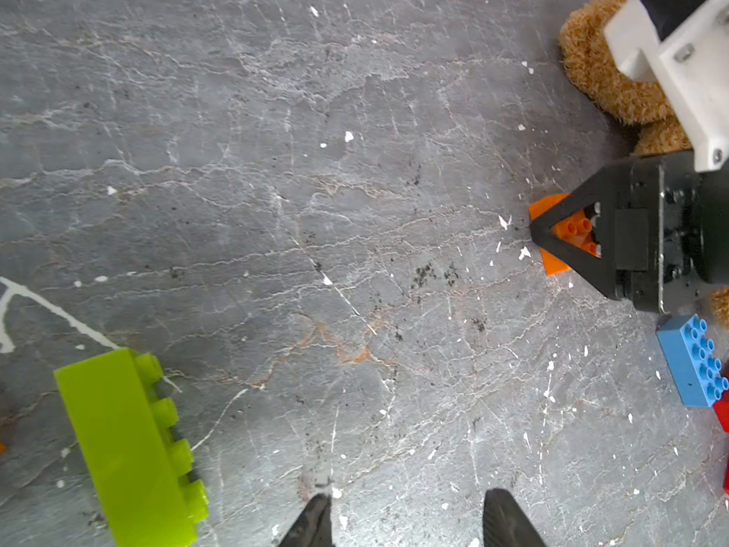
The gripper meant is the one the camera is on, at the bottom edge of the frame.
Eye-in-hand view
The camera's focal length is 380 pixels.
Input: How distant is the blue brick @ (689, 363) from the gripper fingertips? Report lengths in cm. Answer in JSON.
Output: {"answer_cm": 30.1}
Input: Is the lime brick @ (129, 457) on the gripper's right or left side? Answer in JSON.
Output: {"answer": "left"}
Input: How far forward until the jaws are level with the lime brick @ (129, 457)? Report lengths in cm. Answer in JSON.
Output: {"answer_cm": 2.5}
